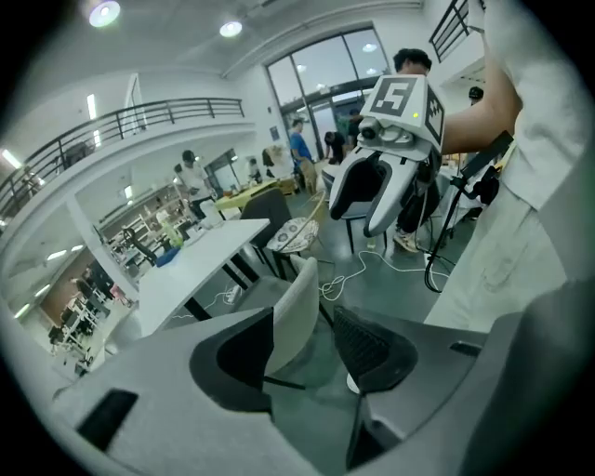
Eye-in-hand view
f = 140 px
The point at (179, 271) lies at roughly 0.52 m from the camera.
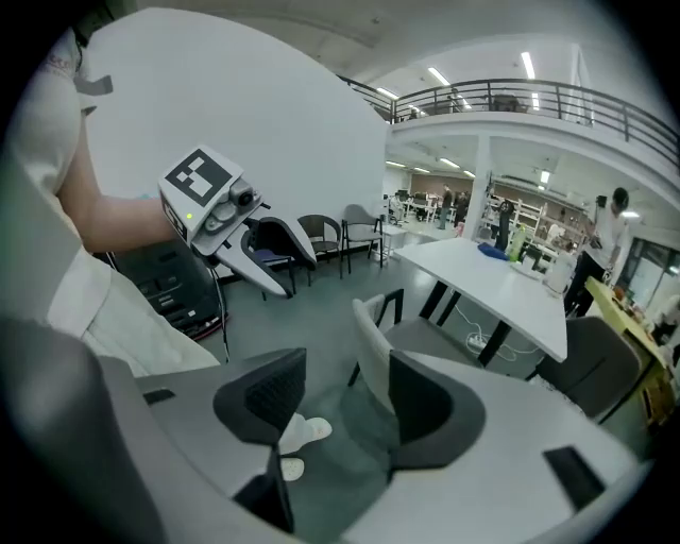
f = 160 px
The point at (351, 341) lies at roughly 1.16 m from the camera.
